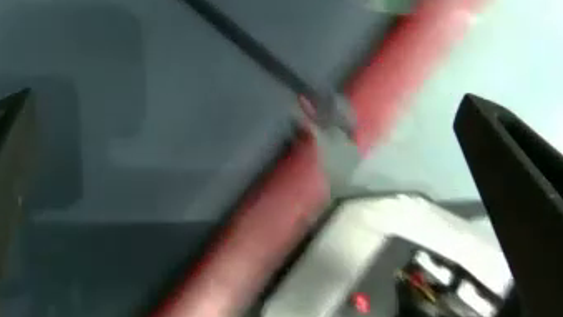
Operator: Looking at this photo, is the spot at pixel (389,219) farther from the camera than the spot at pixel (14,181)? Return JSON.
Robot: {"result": true}
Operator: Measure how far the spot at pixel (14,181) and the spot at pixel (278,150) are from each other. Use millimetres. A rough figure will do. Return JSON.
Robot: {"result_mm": 101}
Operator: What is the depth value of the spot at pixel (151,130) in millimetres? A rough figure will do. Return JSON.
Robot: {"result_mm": 183}
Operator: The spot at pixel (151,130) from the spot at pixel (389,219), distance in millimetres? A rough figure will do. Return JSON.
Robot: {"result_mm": 896}
